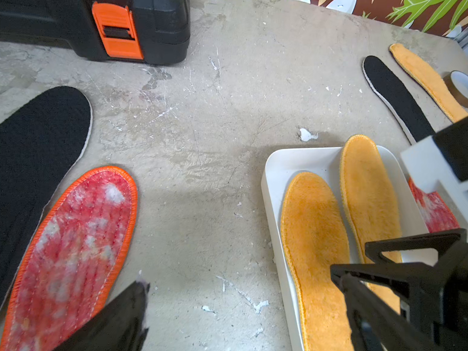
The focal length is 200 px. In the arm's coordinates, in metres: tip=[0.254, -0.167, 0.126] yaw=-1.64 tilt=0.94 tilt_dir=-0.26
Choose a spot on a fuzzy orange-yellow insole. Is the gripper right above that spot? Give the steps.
Fuzzy orange-yellow insole: at (314, 236)
Spot straight below the gripper: (219, 285)
Error right in the picture ≈ 0.099 m
Error up in the picture ≈ 0.045 m
Picture right, in the arm's axes = (cos(yaw), sin(yaw)) = (cos(-1.64), sin(-1.64)) = (-0.069, -0.998)
Picture up, in the arm's axes = (-sin(yaw), cos(yaw)) = (0.998, -0.069)
Move = error right × picture right + error up × picture up = 0.099 × (-0.069, -0.998) + 0.045 × (0.998, -0.069) = (0.038, -0.102) m
Target = tip + move = (0.254, -0.167) + (0.038, -0.102) = (0.292, -0.269) m
Distance to move = √(0.038² + (-0.102)²) = 0.109 m
Lined up (within 0.02 m)? 0.109 ≥ 0.02, so no
